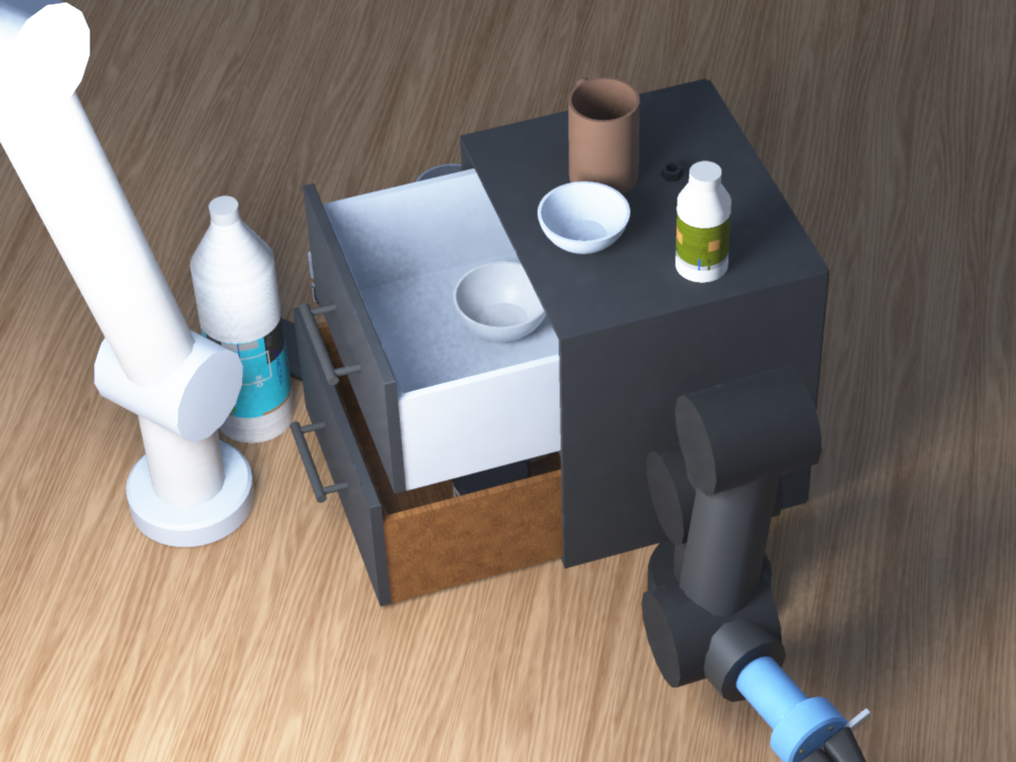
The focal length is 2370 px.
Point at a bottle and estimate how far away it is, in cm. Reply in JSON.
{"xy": [244, 320], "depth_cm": 248.8}
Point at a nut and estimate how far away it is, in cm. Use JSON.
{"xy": [672, 171], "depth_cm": 240.6}
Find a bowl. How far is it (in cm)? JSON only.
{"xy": [498, 302], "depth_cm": 250.7}
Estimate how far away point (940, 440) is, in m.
2.594
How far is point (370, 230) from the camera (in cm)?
248.0
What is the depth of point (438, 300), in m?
2.519
